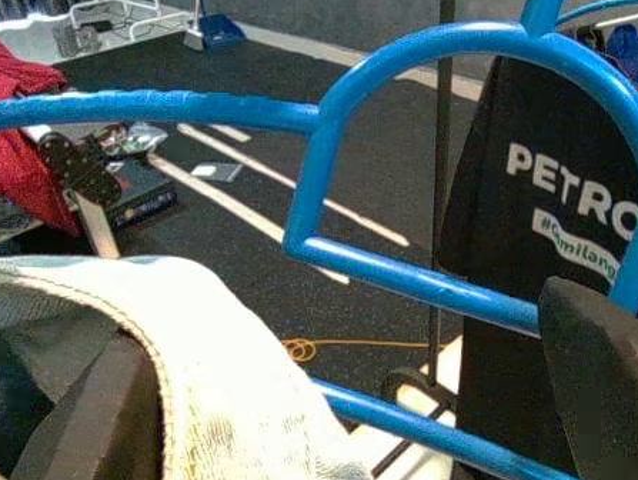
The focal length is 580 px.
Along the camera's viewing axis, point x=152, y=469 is 8 cm out.
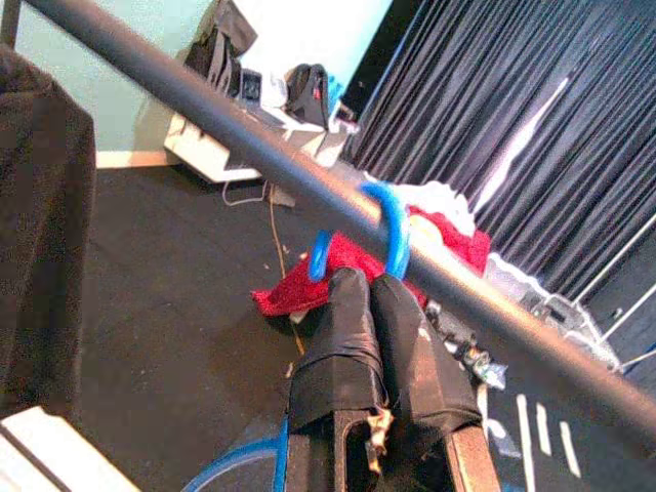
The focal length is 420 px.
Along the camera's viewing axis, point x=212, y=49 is 171 cm out.
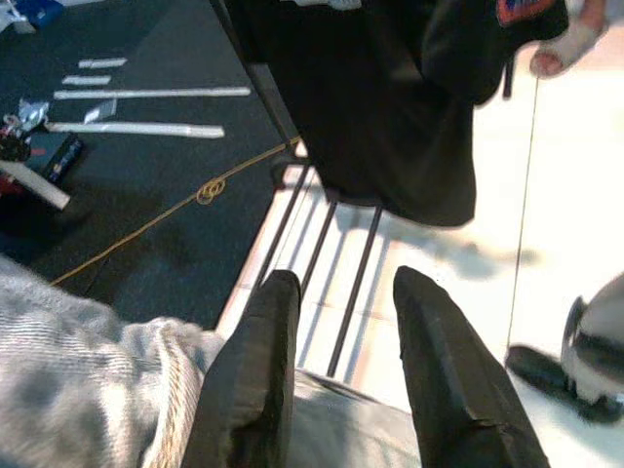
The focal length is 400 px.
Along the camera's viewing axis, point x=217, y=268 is 102 cm out.
